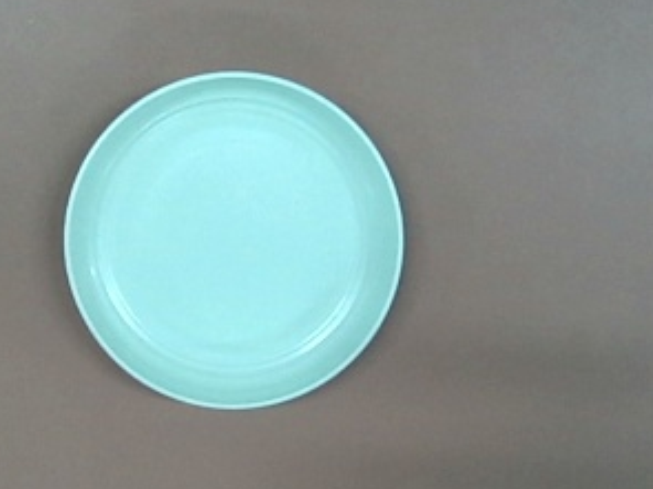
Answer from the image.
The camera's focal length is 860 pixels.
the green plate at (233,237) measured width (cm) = 19.8
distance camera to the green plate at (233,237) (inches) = 20.5
